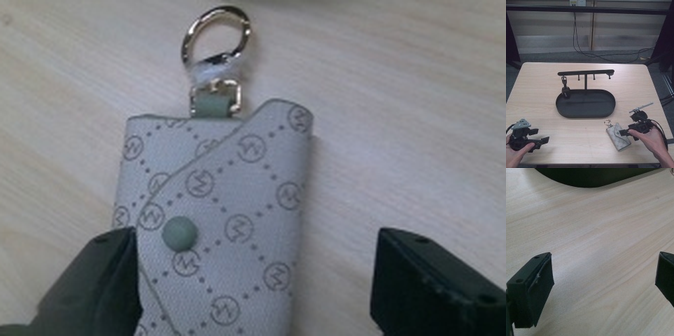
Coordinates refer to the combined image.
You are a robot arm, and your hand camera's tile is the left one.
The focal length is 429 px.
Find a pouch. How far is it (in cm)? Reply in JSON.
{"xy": [215, 281], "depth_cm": 12.5}
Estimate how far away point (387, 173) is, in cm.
13.9
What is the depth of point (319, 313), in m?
0.140
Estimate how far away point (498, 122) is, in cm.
13.2
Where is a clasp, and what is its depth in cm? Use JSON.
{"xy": [215, 36], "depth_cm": 16.1}
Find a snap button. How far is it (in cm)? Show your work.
Location: (180, 232)
Endpoints: (167, 221), (193, 246)
Size in the image = sqrt((193 - 167)**2 + (246 - 221)**2) = 36 px
Physical size ~ 1.1 cm
Distance = focal length * physical size / size in the image = 429 * 1.1 / 36 = 13.1 cm
